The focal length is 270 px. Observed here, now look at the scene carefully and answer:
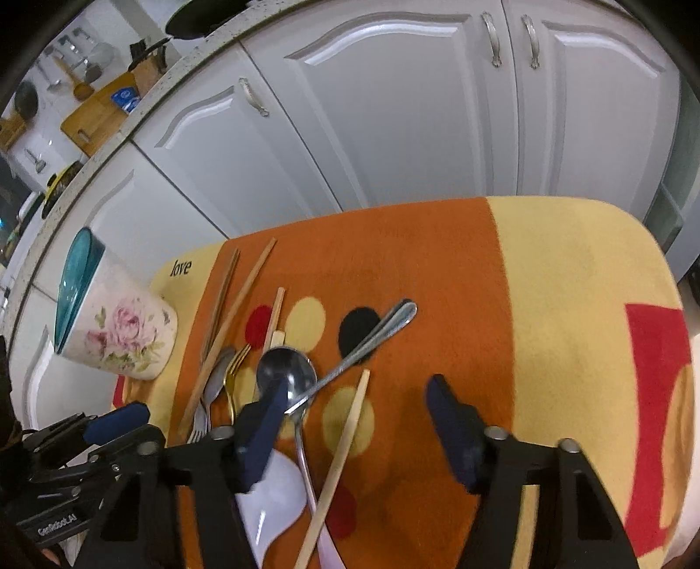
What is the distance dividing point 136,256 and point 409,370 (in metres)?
0.752

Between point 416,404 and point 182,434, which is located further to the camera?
point 182,434

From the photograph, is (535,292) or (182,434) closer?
(535,292)

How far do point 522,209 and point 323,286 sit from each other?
15.4cm

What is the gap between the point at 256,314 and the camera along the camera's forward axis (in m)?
0.200

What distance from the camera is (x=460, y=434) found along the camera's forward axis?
78mm

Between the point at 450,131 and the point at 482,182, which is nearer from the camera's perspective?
the point at 450,131

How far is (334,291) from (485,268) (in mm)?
99

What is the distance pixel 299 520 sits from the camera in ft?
0.392

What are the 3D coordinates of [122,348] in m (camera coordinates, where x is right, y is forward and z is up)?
(-0.204, 0.173, -0.033)

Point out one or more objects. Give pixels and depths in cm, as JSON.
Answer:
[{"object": "long steel handle", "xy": [372, 337], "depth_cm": 15.5}, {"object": "white ceramic soup spoon", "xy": [271, 499], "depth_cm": 11.9}]

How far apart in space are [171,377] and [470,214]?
291mm

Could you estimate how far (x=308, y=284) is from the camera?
0.633 feet

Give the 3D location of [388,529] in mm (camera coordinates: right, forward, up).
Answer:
(18, 103, -111)

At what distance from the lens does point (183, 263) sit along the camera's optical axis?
29.3 centimetres

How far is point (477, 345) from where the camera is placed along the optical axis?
0.132m

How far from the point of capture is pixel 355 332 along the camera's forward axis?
0.162m

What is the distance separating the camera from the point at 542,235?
0.141 meters
